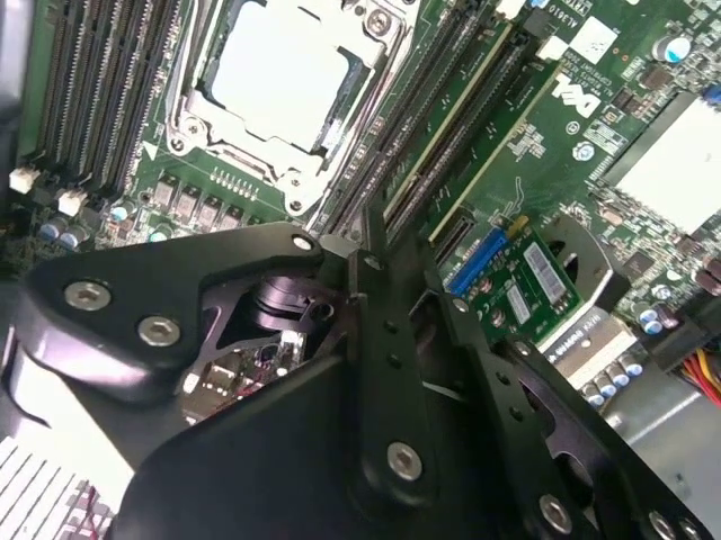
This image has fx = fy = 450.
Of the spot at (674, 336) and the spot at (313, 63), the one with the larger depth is the spot at (674, 336).
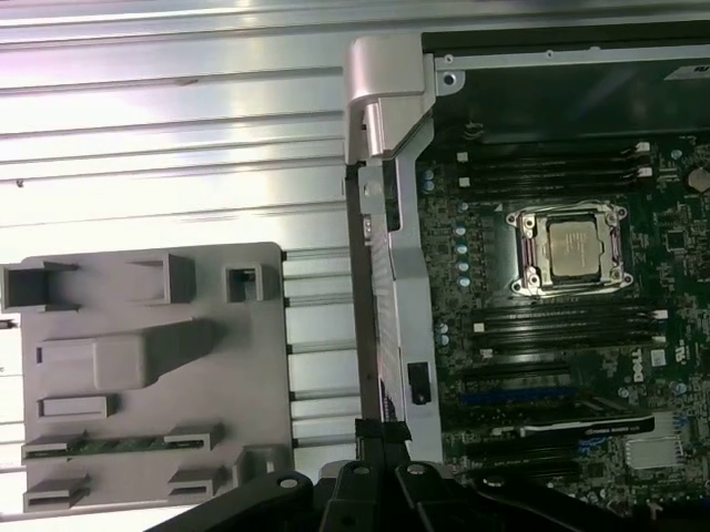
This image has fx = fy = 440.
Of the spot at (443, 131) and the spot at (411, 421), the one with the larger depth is the spot at (443, 131).
